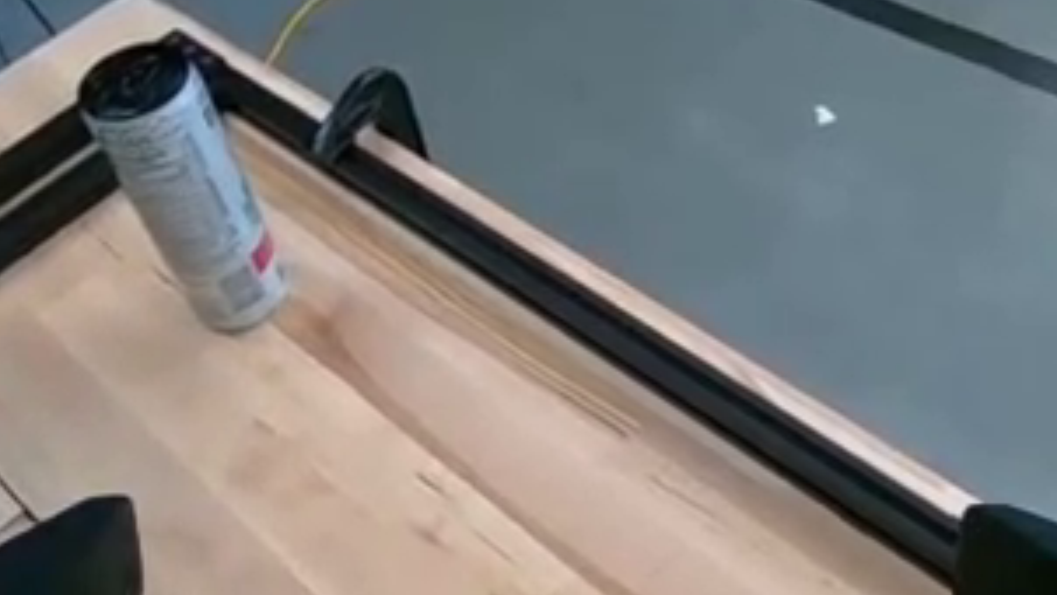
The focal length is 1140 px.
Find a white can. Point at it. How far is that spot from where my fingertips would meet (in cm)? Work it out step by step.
Where the fingertips would meet: pixel (578, 544), depth ≈ 10.9 cm
White can: pixel (148, 106), depth ≈ 52.0 cm
Ahead = object depth − fingertip depth = 52.0 − 10.9 = 41.1 cm
Right of the fingertips ≈ -15.8 cm
Down from the fingertips ≈ -13.1 cm
Total distance = √(ahead² + right² + down²) = √(41.1² + (-15.8)² + (-13.1)²) = 45.9 cm
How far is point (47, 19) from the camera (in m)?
2.505
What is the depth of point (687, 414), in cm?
54.9
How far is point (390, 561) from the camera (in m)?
0.528
